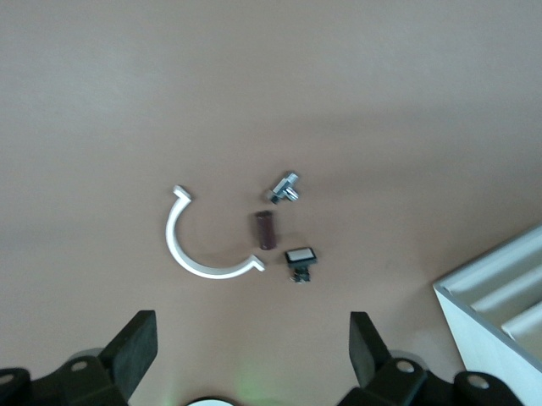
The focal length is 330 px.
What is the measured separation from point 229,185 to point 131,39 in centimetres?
24.8

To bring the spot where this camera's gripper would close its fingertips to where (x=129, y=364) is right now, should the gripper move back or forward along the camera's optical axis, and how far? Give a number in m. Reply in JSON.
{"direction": "back", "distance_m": 0.040}

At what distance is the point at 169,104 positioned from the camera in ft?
1.58

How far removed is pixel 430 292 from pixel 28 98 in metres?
0.77

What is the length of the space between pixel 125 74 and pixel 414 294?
64.7 cm

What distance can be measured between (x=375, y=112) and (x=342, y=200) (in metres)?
0.16

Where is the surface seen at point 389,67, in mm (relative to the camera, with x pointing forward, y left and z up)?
(516, -184, 221)

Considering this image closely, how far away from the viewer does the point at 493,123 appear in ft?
1.88

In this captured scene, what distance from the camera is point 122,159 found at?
1.622 feet

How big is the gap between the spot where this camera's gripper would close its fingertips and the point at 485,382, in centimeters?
10.1

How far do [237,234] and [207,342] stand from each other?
22.6 cm

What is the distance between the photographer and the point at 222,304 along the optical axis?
0.60 m

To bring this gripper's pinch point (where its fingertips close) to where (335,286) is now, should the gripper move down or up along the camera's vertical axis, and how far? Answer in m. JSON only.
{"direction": "down", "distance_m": 0.090}

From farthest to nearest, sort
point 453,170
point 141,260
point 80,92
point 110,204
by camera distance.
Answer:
1. point 453,170
2. point 141,260
3. point 110,204
4. point 80,92

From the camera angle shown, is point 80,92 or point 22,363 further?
point 22,363

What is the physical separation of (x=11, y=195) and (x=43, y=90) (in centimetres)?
16.5

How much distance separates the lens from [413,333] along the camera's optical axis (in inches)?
27.24

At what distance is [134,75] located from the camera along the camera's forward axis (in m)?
0.46

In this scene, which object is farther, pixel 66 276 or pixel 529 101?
pixel 529 101

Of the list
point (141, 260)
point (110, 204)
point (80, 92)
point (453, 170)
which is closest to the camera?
point (80, 92)

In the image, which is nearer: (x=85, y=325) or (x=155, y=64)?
(x=155, y=64)

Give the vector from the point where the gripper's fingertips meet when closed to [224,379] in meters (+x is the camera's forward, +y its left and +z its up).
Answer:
(0.484, 0.087, -0.282)

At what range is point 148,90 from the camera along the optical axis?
47.1 centimetres

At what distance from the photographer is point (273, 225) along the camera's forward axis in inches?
21.68

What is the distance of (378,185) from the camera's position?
1.885 ft

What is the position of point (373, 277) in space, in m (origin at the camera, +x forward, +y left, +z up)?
(0.632, -0.193, -0.138)

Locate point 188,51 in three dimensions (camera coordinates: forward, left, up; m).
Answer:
(0.464, 0.121, 0.222)
